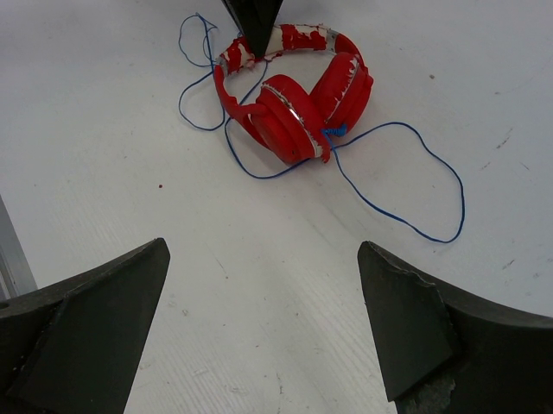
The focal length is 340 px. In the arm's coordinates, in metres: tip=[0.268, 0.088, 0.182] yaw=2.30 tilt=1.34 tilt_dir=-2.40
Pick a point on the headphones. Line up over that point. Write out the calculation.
Headphones: pixel (287, 120)
Where the gripper would land: (276, 313)
Offset right in the image ≈ 0.010 m
Offset up in the image ≈ 0.151 m
Image right, in the arm's axes = (cos(yaw), sin(yaw)) = (cos(2.30), sin(2.30)) = (-0.666, 0.746)
Image up, in the arm's axes = (-sin(yaw), cos(yaw)) = (-0.746, -0.666)
Move = offset right * image right + offset up * image up = 0.010 * (-0.666, 0.746) + 0.151 * (-0.746, -0.666) = (-0.119, -0.093) m
New position = tip + move = (0.268, 0.088) + (-0.119, -0.093) = (0.149, -0.005) m
Length of the move = sqrt((-0.119)^2 + (-0.093)^2) = 0.151 m
Lined up before moving (within 0.02 m)? 0.151 >= 0.02, so no
